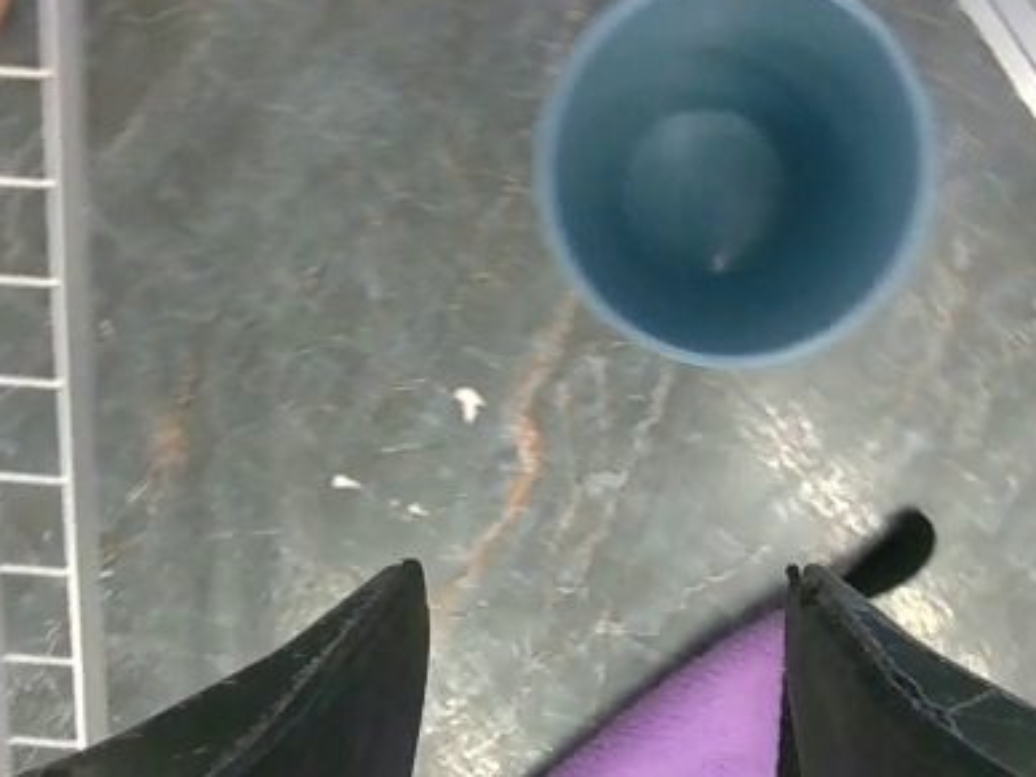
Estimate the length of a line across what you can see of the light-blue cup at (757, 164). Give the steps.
Actual size: about 7.8 cm
Opposite edges: (535, 164), (933, 164)
Size in pixels = 933 - 535 = 398 px
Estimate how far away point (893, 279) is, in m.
0.208
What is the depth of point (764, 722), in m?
0.328
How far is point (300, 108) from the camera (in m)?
0.305
